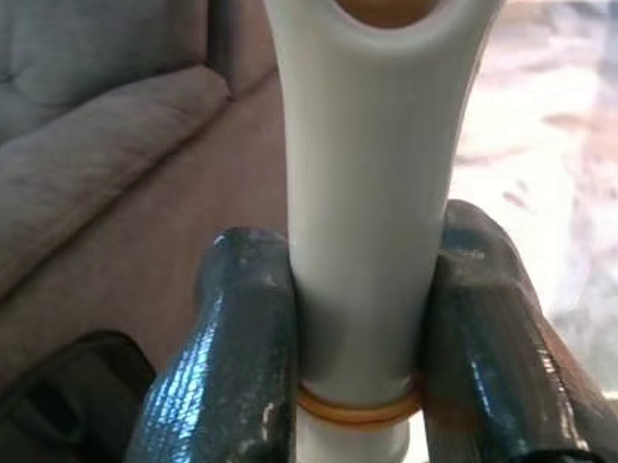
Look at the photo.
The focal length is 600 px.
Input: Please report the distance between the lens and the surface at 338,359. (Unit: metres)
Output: 0.086 m
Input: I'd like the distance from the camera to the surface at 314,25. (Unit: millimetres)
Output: 60 mm
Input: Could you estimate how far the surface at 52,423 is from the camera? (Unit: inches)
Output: 25.1 in
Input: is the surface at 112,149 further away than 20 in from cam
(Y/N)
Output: Y
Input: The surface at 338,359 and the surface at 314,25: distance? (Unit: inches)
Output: 1.9 in
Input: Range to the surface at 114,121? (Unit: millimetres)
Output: 816 mm
